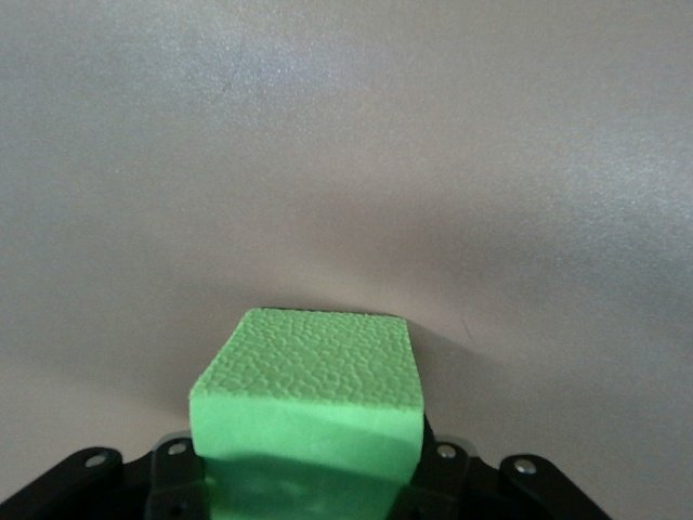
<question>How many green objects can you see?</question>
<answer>One</answer>
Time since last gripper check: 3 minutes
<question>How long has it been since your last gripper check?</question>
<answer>3 minutes</answer>
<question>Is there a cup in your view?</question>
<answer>No</answer>
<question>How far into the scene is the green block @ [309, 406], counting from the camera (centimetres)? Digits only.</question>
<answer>10.2</answer>
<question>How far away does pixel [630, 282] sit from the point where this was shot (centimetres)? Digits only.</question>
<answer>14.4</answer>
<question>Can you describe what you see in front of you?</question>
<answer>I see a bright green block with a bumpy top at the bottom of my view, between the black parts of my gripper. Behind it is a plain greyish surface with soft reflections and shadows.</answer>
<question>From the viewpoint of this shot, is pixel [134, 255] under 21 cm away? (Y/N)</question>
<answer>Y</answer>
